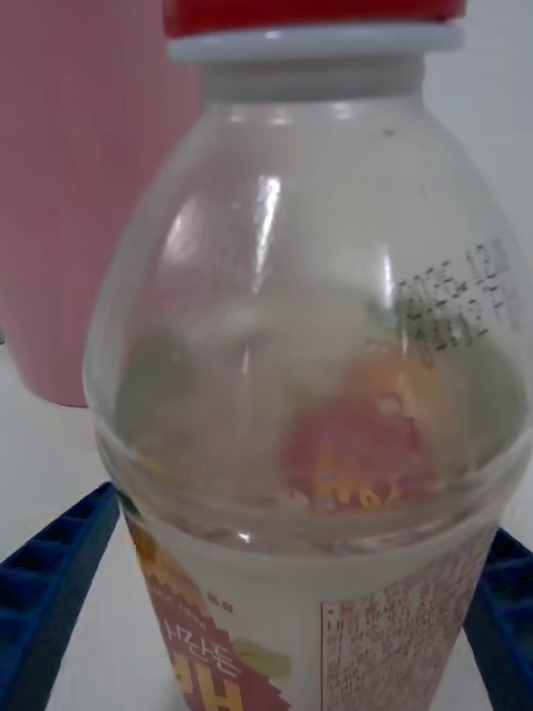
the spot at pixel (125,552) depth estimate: 20.9 centimetres
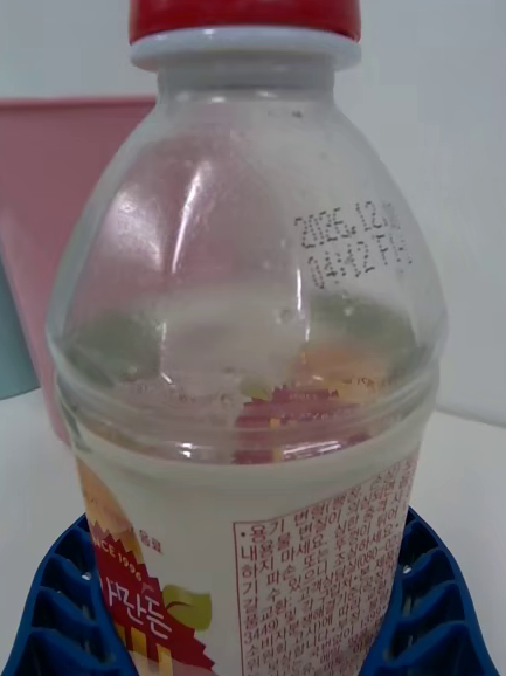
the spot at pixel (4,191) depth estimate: 24.3 centimetres
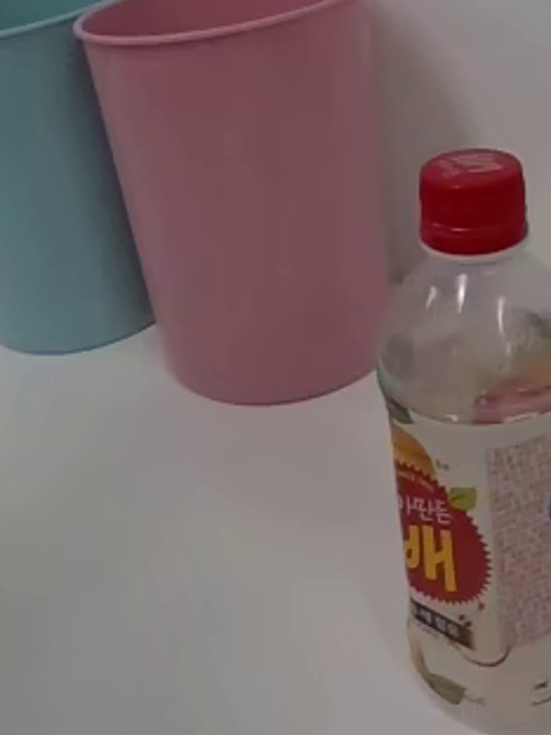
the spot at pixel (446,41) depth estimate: 53.3 centimetres
